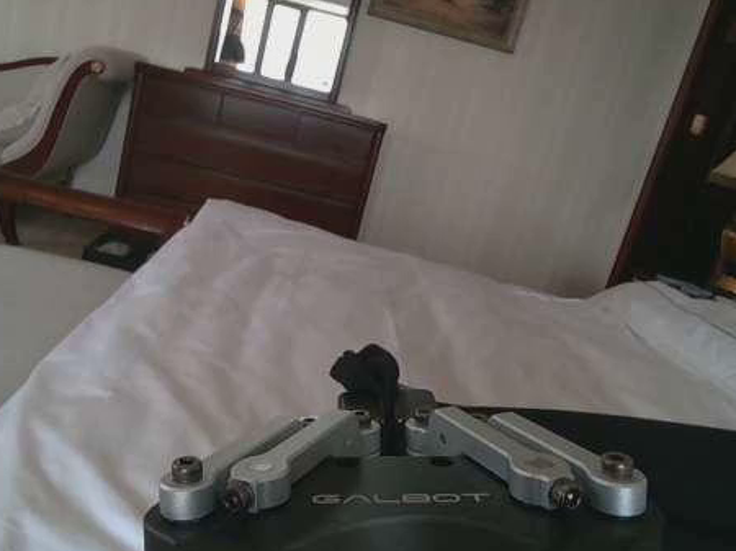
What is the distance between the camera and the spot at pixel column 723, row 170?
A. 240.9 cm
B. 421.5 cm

A.

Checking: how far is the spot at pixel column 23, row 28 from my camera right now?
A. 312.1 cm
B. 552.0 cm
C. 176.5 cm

A.

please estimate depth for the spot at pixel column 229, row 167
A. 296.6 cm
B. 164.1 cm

A.

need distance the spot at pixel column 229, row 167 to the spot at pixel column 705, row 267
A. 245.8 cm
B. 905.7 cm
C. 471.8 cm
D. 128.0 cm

A.

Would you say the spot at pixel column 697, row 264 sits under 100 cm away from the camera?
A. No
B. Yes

A.

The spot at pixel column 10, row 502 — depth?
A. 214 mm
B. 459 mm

B.

